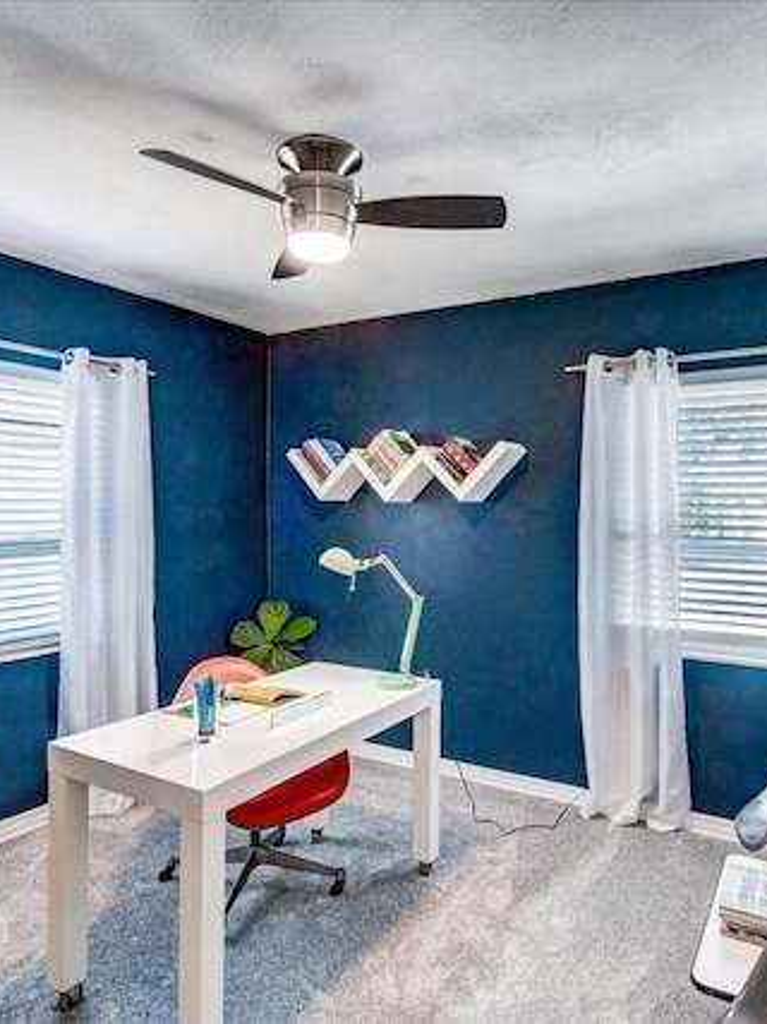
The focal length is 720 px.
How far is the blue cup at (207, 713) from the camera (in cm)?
216.4
